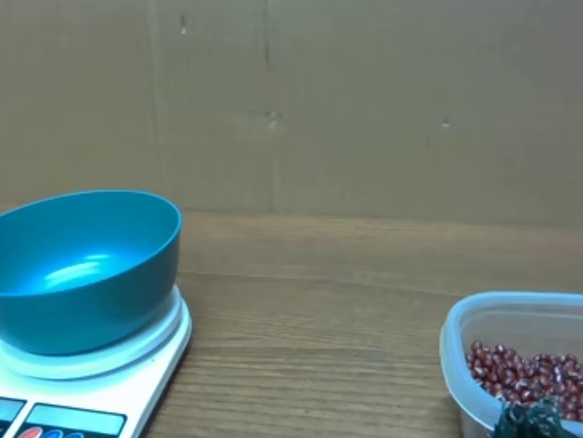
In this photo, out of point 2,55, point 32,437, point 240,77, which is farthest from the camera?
point 2,55

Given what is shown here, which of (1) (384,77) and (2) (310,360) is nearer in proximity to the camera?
(2) (310,360)

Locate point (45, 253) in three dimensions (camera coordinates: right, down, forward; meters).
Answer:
(-0.212, 0.030, 0.428)

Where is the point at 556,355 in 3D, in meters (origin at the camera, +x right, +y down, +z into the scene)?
(0.163, 0.085, 0.332)

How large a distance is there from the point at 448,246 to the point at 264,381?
0.908 feet

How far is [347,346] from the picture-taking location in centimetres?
40.6

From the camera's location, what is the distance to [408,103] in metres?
0.57

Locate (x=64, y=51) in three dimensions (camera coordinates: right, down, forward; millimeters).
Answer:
(-281, -207, 626)

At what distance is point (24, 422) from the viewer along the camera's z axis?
306 millimetres

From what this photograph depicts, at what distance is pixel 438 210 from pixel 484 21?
20.1cm

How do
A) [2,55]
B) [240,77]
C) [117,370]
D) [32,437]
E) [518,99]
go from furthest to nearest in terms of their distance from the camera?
1. [2,55]
2. [240,77]
3. [518,99]
4. [117,370]
5. [32,437]

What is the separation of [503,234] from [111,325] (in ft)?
1.43

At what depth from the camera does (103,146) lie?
0.66 metres

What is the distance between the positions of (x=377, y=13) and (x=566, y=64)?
0.620 feet

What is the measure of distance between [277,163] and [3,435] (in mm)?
417

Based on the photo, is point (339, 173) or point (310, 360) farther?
point (339, 173)

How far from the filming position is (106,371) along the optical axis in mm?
342

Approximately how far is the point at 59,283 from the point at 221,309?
0.461 ft

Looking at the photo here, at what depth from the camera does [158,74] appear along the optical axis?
614mm

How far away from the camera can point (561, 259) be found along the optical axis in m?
0.53

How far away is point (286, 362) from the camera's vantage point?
390 millimetres

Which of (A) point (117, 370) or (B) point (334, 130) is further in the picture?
(B) point (334, 130)

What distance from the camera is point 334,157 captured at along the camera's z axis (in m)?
0.61
